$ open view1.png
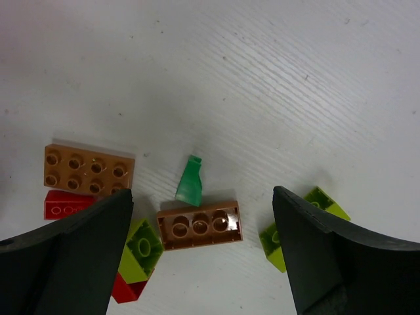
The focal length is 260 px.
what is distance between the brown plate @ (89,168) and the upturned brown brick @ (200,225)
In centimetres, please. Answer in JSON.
{"value_cm": 9.5}
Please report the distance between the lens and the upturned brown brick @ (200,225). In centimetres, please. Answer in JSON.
{"value_cm": 20.9}
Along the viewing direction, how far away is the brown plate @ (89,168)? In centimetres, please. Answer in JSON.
{"value_cm": 18.8}
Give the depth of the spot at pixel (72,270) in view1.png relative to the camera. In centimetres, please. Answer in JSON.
{"value_cm": 8.5}
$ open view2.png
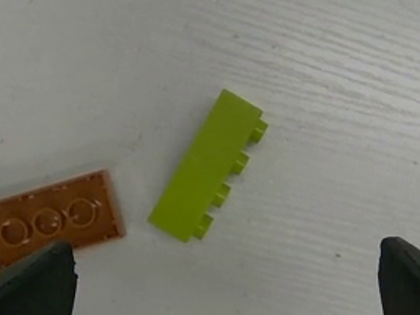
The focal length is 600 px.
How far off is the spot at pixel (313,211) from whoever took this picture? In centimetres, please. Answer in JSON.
{"value_cm": 27.3}
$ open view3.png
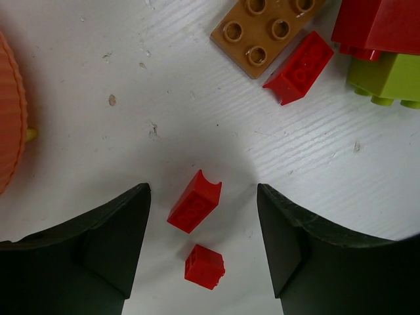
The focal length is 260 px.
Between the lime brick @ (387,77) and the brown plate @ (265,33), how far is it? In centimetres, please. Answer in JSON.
{"value_cm": 5.8}
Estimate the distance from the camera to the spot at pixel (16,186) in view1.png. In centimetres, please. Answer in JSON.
{"value_cm": 20.3}
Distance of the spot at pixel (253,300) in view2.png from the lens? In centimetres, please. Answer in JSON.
{"value_cm": 27.5}
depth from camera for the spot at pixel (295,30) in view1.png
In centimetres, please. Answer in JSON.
{"value_cm": 17.5}
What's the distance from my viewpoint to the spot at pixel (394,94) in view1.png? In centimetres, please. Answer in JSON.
{"value_cm": 18.8}
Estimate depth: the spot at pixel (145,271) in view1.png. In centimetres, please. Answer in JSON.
{"value_cm": 18.1}
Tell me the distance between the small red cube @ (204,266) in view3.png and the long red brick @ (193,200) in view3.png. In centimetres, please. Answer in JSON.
{"value_cm": 4.4}
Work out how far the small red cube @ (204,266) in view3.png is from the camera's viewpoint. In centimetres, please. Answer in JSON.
{"value_cm": 15.3}
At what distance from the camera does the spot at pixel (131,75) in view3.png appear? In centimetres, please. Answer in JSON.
{"value_cm": 13.4}
